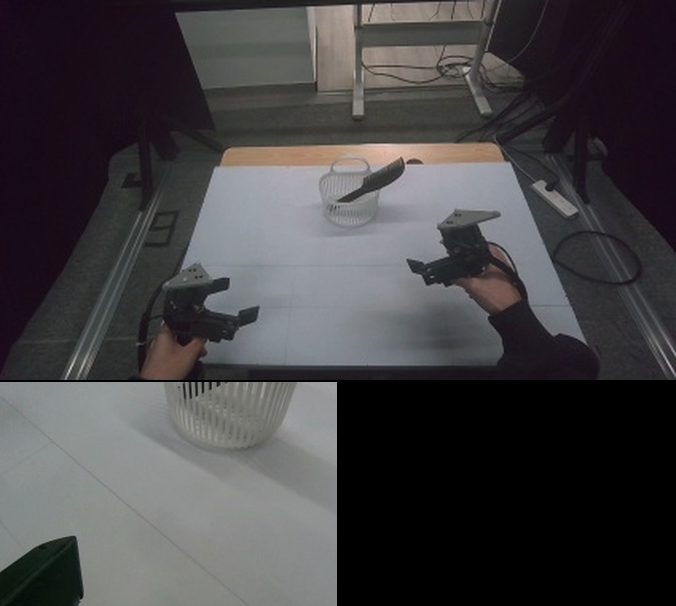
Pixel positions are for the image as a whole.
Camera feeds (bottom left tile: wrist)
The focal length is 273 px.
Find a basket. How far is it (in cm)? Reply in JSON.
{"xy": [228, 412], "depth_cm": 23.3}
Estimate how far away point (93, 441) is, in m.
0.298
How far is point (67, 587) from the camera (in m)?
0.080
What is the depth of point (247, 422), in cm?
24.4
